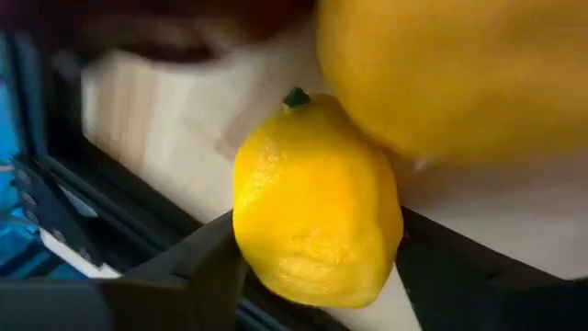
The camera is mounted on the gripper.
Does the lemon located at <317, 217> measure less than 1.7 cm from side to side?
no
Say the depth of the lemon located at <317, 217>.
6.6 cm, roughly.
